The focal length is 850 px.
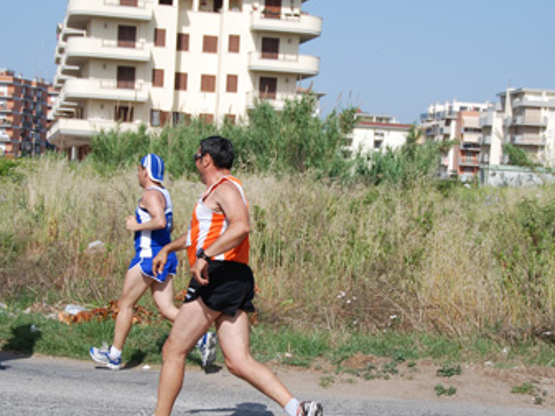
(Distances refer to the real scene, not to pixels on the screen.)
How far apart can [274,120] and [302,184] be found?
736cm

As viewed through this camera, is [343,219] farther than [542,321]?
Yes

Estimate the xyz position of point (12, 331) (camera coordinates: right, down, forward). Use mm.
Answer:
(-2882, 1344, 9227)

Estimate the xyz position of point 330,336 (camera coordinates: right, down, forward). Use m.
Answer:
(0.60, 1.46, 9.58)

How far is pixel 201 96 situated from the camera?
68.5m

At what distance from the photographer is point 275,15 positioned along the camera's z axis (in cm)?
6831

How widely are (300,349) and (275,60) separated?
6020 centimetres

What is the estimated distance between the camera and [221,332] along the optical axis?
5626mm

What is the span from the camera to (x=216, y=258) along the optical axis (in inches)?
216

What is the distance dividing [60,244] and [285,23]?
2215 inches

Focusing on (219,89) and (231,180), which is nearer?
(231,180)

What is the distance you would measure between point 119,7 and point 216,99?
1023cm

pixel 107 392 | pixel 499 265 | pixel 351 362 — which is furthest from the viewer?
pixel 499 265

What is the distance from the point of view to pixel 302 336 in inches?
372

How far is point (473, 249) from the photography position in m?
11.1

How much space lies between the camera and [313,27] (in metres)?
67.6

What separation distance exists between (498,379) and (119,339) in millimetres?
3698

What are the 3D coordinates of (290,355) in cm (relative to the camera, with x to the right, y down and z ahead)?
(14, 155, 878)

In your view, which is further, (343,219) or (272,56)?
(272,56)

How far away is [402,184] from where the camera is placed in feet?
51.0

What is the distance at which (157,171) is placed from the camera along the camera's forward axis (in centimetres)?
825

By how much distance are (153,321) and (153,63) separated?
57.8 m

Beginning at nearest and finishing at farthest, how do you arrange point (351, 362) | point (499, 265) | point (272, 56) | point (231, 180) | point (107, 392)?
1. point (231, 180)
2. point (107, 392)
3. point (351, 362)
4. point (499, 265)
5. point (272, 56)
